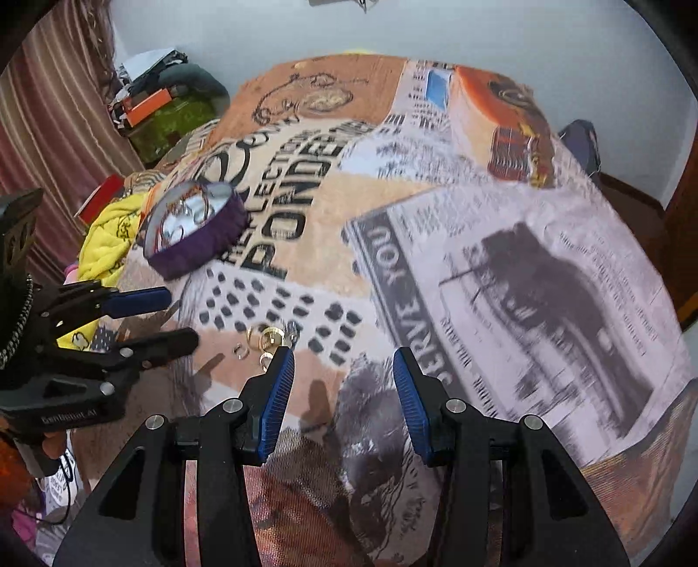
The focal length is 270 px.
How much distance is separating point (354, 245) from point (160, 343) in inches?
5.69

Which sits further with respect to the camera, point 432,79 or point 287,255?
point 432,79

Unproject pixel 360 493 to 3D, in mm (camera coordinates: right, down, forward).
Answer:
(11, 107, 110)

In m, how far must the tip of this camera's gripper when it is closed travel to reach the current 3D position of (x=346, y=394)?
0.030

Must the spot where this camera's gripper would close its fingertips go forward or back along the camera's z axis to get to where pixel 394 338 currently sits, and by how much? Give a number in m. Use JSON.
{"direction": "forward", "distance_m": 0.034}

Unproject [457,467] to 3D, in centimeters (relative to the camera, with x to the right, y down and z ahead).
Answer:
(2.9, 4.4, 5.1)

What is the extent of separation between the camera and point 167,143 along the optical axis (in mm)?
1169

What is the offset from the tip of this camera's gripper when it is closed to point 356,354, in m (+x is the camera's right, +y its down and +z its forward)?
(0.008, 0.003, 0.031)

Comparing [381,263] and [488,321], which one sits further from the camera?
[381,263]

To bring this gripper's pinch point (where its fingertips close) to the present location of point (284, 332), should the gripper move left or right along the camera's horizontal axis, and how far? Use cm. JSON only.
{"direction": "left", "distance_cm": 3.8}

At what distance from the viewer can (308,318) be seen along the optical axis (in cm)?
17.7

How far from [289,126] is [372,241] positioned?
26.3cm

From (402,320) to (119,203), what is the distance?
2.082 feet

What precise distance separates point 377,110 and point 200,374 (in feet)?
1.637

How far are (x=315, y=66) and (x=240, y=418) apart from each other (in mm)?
772

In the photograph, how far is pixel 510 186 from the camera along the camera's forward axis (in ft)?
0.677

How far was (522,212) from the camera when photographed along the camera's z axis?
179 millimetres

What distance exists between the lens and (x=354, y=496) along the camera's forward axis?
110 mm

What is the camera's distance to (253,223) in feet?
0.743

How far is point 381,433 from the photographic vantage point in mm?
130

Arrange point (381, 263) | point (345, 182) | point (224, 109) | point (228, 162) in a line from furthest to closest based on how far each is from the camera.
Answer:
1. point (224, 109)
2. point (228, 162)
3. point (345, 182)
4. point (381, 263)

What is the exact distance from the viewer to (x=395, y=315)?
0.170 m

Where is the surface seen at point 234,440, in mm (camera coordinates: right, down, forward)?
(-31, 44, 66)

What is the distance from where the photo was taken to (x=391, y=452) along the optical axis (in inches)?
4.74

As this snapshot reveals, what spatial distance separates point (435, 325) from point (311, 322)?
80 mm

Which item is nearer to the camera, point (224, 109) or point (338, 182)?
point (338, 182)

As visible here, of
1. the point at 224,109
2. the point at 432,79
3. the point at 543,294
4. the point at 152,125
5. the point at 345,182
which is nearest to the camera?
the point at 543,294
